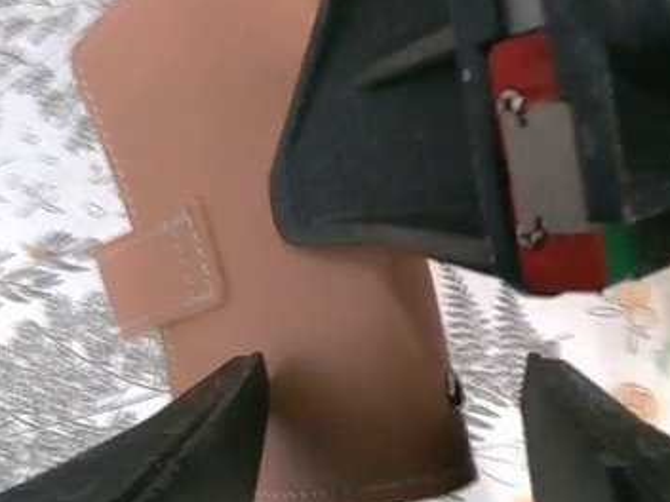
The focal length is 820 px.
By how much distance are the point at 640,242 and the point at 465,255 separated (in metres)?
0.03

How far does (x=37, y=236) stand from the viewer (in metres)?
0.36

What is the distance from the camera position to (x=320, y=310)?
5.70 inches

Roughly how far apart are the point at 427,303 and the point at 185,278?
52mm

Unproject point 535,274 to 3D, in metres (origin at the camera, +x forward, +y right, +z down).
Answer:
(0.069, 0.017, 0.002)

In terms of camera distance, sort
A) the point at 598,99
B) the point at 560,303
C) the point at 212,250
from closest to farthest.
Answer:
1. the point at 598,99
2. the point at 212,250
3. the point at 560,303

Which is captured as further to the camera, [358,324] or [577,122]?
[358,324]

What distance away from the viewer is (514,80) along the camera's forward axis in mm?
65

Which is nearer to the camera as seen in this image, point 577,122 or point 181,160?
point 577,122

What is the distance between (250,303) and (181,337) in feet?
0.08

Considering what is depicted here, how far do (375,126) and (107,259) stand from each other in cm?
8.6

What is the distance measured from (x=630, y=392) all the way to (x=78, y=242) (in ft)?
0.76

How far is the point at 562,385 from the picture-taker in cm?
12.2

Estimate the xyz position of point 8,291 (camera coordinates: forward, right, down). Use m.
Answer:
(0.352, -0.134, 0.017)

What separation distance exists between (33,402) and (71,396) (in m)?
0.02

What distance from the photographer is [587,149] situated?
2.25 inches

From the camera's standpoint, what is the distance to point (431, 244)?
0.10 meters

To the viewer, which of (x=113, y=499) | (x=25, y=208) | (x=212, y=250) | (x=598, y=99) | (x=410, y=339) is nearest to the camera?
(x=598, y=99)

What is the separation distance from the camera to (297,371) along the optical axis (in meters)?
0.15

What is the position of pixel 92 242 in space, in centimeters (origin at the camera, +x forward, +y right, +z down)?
(35.2, -10.0, -0.3)

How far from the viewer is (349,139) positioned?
0.409ft

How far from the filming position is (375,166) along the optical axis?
12.1 cm

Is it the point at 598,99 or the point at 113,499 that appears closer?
the point at 598,99
